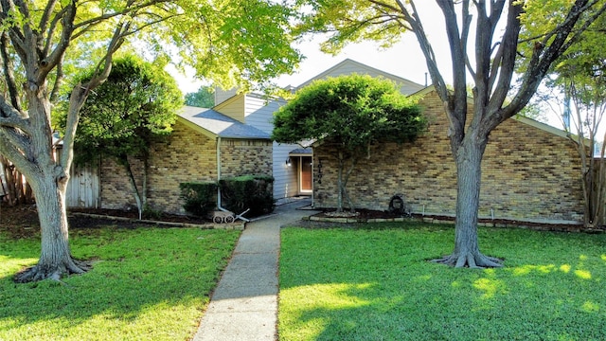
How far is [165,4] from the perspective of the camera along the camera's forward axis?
29.6 ft

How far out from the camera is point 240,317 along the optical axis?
509 centimetres

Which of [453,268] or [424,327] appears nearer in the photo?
[424,327]

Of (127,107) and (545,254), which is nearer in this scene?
(545,254)

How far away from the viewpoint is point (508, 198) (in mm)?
11883

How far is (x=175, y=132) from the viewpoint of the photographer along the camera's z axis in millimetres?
14062

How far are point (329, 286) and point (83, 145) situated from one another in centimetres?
1118

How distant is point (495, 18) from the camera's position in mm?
7395

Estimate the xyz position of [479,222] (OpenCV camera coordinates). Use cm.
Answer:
(545, 159, 1164)

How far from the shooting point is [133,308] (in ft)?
17.5

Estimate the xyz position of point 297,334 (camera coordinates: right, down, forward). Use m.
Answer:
(-0.06, 1.92, 4.40)

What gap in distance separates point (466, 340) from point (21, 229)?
12954 mm

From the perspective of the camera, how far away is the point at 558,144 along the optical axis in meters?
11.3

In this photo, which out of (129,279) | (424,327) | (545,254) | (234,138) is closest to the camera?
(424,327)

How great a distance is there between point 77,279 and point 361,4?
8664mm

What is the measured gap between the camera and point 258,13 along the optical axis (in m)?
7.00

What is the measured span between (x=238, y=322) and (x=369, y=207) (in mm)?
9796

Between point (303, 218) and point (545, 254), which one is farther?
point (303, 218)

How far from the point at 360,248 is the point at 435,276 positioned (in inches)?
93.6

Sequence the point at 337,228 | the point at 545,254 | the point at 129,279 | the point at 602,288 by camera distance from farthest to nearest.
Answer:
the point at 337,228
the point at 545,254
the point at 129,279
the point at 602,288

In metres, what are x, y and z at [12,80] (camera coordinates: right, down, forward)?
(-5.81, -1.79, 7.55)

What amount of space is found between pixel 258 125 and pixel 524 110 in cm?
1073

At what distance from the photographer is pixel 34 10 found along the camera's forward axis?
7219mm
